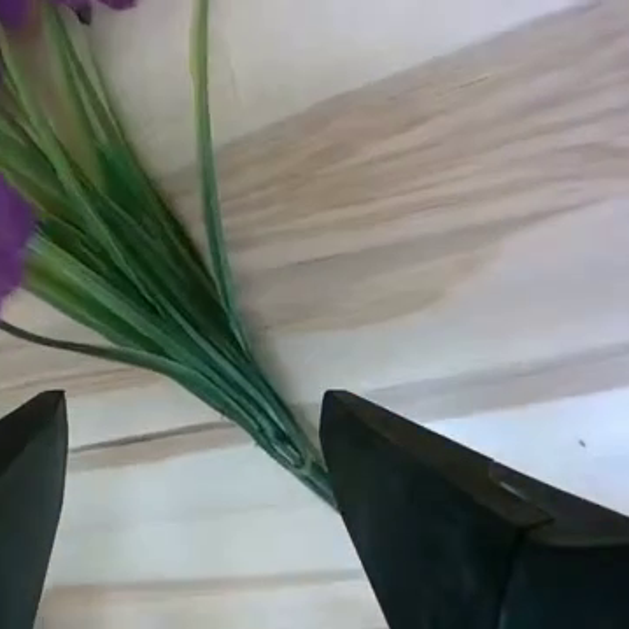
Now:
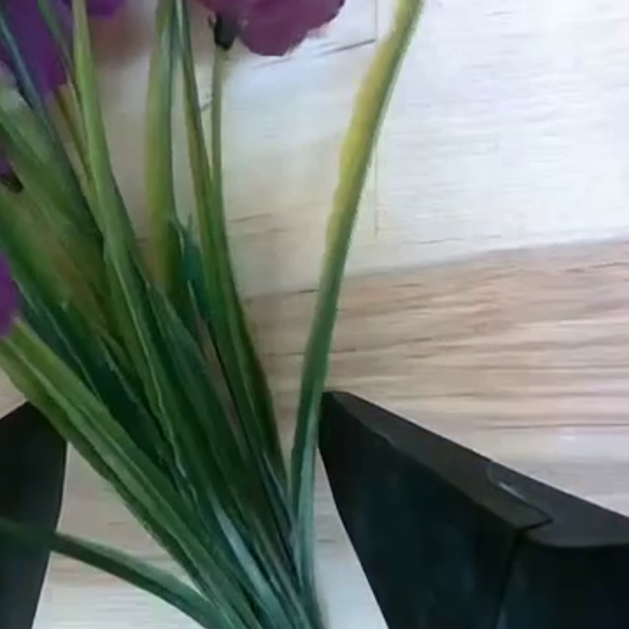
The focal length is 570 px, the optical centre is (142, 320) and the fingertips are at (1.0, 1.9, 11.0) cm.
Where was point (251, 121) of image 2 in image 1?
[119, 61]
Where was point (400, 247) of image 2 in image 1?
[260, 113]
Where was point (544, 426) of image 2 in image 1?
[395, 216]
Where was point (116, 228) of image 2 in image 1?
[61, 160]
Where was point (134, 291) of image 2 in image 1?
[85, 197]
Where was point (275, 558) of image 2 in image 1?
[223, 345]
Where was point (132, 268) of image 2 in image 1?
[80, 183]
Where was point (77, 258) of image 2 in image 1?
[43, 185]
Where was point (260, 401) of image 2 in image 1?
[187, 246]
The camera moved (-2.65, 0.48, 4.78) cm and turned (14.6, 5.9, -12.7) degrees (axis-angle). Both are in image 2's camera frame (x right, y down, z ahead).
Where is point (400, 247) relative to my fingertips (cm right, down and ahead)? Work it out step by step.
Match in image 1: (260, 113)
Lens distortion: small
Without the rotation = (260, 113) rotated by (-14.6, -5.9, 12.7) degrees = (220, 290)
Shift in x = 220 − 400 = -180 px
Pixels from centre = 220 − 142 = 78 px
Depth = (focal length × move right − pixels from centre × move ahead) / shift = (570 × (-2.65) − 78 × 4.78) / (-180) = (-1510.5 − 372.84) / (-180) = -1883.34 / (-180) = 10.5 cm
Right of the camera = (x − centre x) × depth / focal length = (400 − 142) × 10.5 / 570 = 4.8 cm
Down from the camera = (y − centre y) × depth / focal length = (247 − 320) × 10.5 / 570 = -1.3 cm
From the fingertips = (right, down, depth) − fingertips = (4.8, -1.3, 10.5) − (1.0, 1.9, 11.0) = (3.8, -3.2, -0.5) cm
Would closing now pinch that exact spot? no
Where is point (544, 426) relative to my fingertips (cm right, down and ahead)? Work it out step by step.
Match in image 1: (395, 216)
Lens distortion: small
Without the rotation = (395, 216) rotated by (-14.6, -5.9, 12.7) degrees = (327, 412)
Shift in x = 327 − 544 = -217 px
Pixels from centre = 327 − 142 = 185 px
Depth = (focal length × move right − pixels from centre × move ahead) / shift = (570 × (-2.65) − 185 × 4.78) / (-217) = (-1510.5 − 884.3) / (-217) = -2394.8 / (-217) = 11.0 cm
Right of the camera ≈ 7.9 cm
Down from the camera ≈ 2.1 cm
From the fingertips = (right, down, depth) − fingertips = (7.9, 2.1, 11.0) − (1.0, 1.9, 11.0) = (6.9, 0.2, 0.0) cm
Would closing now pinch that exact spot? no
